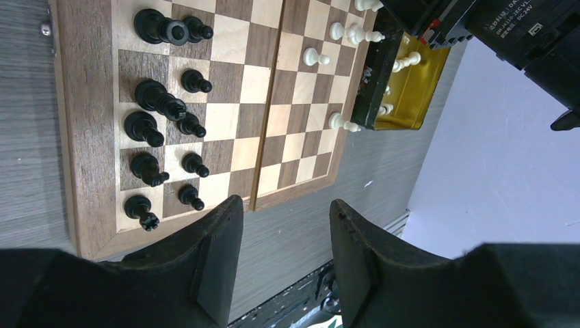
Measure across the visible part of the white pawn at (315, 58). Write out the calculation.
Actual size ≈ 2.3 cm
Edge pixels: (303, 53), (326, 64)
Size in pixels = √((326 − 303)² + (64 − 53)²) = 25 px
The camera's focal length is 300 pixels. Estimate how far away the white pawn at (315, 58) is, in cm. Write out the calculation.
Depth = focal length × actual size / size in pixels = 300 × 2.3 / 25 = 27.6 cm
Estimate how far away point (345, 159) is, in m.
0.455
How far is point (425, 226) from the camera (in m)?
0.804
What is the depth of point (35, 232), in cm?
19.4
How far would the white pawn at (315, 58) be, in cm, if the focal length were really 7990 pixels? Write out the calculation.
Depth = focal length × actual size / size in pixels = 7990 × 2.3 / 25 = 735.1 cm
